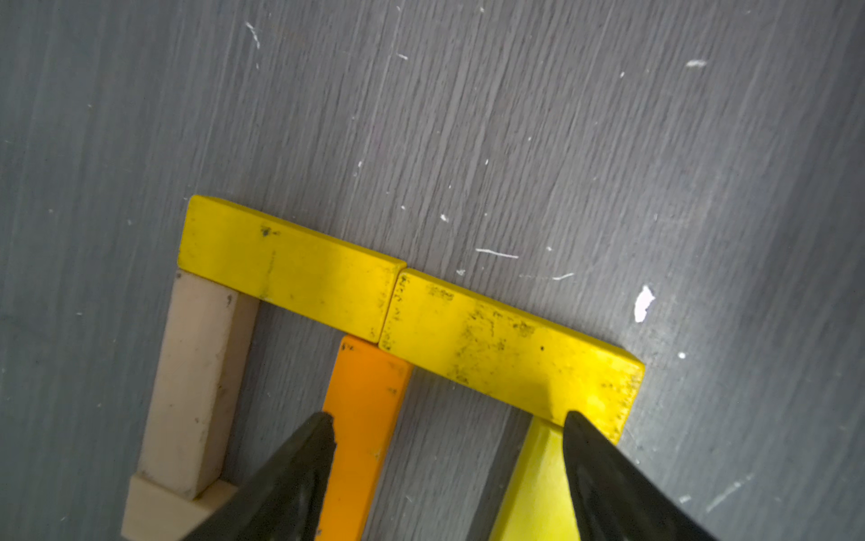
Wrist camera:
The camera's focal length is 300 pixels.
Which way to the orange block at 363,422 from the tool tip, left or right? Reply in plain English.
With respect to the fingers, the orange block at 363,422 is located on the left.

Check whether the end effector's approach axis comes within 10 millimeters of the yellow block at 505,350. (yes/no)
no

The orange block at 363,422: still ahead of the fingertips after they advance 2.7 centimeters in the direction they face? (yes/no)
no

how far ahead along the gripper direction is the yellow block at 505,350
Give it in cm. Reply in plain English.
The axial distance from the jaws to the yellow block at 505,350 is 1.9 centimeters.

